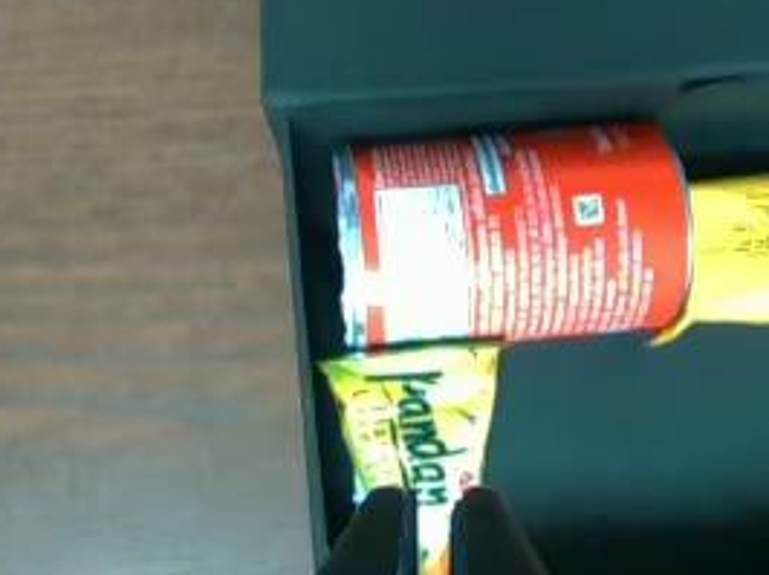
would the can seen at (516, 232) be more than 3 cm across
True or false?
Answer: True
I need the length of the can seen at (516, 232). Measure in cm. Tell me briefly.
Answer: About 9.9 cm, I think.
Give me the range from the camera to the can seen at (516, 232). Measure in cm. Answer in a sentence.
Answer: The can seen at (516, 232) sits about 26.6 cm away.
